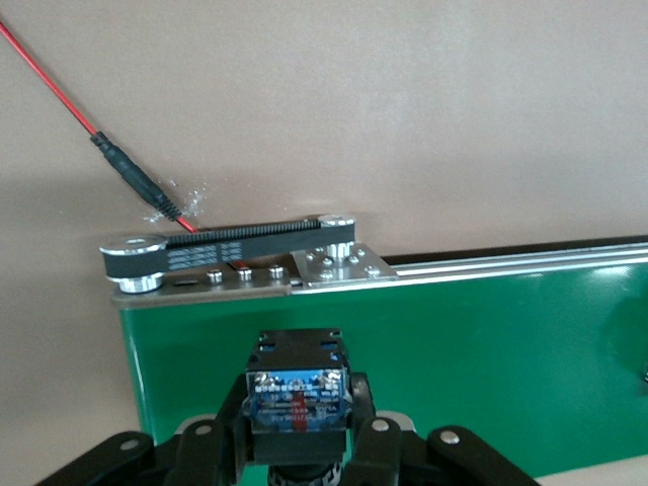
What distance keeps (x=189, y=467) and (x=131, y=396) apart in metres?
0.198

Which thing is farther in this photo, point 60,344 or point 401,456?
point 60,344

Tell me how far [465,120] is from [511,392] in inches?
6.77

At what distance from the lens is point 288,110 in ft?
0.749

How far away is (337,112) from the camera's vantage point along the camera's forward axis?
235 mm

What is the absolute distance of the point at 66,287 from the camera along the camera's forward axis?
23.0 centimetres

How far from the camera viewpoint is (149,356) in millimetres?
183

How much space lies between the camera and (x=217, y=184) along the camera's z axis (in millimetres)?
232

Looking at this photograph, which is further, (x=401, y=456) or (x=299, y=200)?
(x=299, y=200)

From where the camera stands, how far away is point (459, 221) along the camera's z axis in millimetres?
273

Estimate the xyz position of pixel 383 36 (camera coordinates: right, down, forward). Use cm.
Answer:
(3.3, -12.3, 22.8)

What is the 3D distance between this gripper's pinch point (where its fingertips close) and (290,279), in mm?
57

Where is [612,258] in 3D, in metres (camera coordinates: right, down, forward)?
(0.167, 0.007, 0.228)

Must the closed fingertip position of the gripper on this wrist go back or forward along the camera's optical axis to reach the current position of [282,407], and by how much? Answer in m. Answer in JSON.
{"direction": "back", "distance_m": 0.032}

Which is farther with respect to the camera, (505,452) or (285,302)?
(505,452)

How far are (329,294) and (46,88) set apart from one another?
18.0cm

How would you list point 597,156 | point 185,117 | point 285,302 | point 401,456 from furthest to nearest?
1. point 597,156
2. point 185,117
3. point 285,302
4. point 401,456

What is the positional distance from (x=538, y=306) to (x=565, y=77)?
15.7 centimetres

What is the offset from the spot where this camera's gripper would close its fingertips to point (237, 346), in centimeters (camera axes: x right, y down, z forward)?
(-3.3, -1.4, 2.6)

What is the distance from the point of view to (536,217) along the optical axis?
28.6 centimetres

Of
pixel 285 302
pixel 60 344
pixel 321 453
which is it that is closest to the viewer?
pixel 321 453

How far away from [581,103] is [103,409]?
38.3cm

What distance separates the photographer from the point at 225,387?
0.195 meters

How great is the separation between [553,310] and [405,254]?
9.5cm

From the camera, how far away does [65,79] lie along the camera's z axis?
0.201m

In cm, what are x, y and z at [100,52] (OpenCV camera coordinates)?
(-11.7, -10.1, 20.1)

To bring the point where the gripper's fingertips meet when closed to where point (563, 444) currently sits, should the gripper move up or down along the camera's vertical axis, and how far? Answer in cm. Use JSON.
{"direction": "down", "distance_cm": 6.8}
